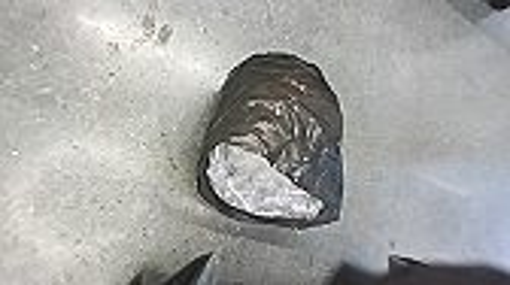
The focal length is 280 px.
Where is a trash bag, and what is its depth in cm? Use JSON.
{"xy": [280, 122], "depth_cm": 44.0}
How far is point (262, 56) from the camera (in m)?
0.567
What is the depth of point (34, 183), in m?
0.499
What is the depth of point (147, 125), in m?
0.588
